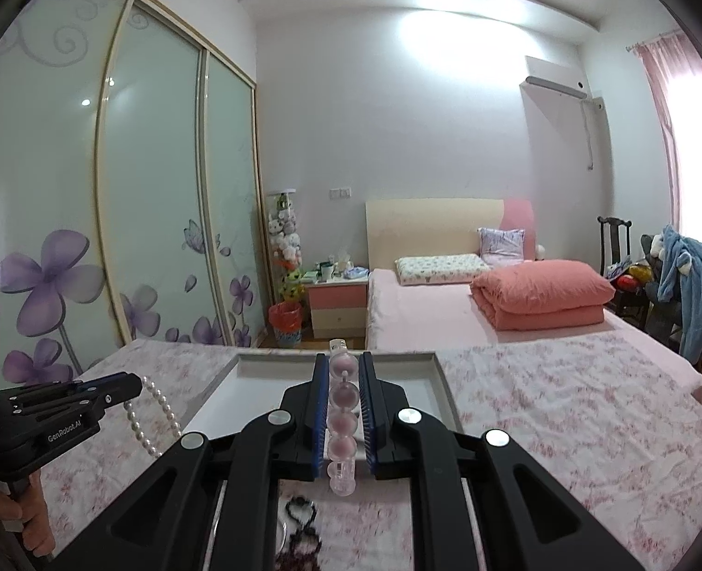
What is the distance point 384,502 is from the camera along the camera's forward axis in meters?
0.208

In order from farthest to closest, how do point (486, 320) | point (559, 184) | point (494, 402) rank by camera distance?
point (559, 184), point (486, 320), point (494, 402)

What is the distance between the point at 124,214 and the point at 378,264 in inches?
72.15

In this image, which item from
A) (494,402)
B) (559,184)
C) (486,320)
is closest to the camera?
(494,402)

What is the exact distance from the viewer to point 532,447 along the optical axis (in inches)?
9.22

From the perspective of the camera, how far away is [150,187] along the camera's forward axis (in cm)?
102.6

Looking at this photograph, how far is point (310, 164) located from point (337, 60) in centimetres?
104.8

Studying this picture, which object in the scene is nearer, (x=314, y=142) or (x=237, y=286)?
(x=237, y=286)

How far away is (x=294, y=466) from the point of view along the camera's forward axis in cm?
6.0

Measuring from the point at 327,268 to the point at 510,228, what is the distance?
1578 mm

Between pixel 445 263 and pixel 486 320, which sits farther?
pixel 445 263

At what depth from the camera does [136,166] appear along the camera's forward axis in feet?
2.991

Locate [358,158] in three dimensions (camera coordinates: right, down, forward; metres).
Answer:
(0.063, -1.036, 2.182)

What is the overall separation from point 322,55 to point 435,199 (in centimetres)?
166.2

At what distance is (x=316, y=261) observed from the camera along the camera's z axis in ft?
7.918

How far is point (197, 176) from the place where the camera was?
1415 millimetres

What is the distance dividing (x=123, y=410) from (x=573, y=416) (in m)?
0.657

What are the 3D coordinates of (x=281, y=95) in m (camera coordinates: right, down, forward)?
(-0.599, -1.684, 2.069)

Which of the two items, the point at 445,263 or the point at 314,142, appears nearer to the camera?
the point at 445,263

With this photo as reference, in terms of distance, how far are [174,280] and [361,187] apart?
158.9 centimetres

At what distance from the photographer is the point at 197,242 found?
1445mm

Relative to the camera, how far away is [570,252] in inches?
85.33

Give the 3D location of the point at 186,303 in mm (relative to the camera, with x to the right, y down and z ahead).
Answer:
(-867, 94, 1329)
